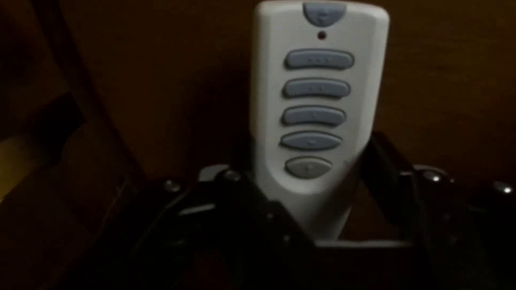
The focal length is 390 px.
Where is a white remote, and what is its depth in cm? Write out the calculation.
Pixel: (316, 100)
Edge pixels: (249, 112), (372, 126)
Apparent size = √((372 - 249)² + (126 - 112)²) = 124 px
True size ≈ 4.6 cm
Distance = focal length · true size / apparent size = 390 · 4.6 / 124 = 14.5 cm
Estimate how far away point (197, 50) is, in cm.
18.7
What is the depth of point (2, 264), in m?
1.344
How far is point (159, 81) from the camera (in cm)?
19.6
